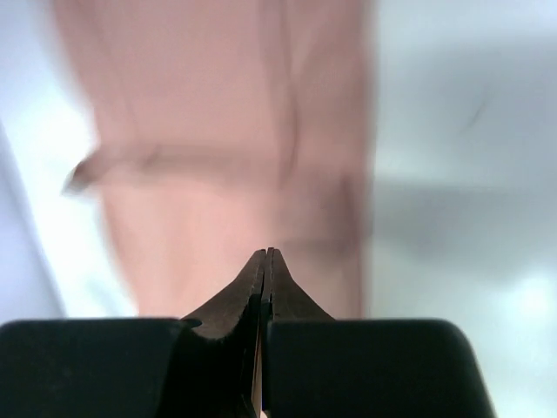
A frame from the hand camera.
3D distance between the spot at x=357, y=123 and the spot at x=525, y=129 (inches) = 2.2
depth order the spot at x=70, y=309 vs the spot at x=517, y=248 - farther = spot at x=70, y=309
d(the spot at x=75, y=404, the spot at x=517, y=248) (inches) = 5.1
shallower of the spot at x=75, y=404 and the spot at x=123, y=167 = spot at x=75, y=404
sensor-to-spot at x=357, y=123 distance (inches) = 5.4
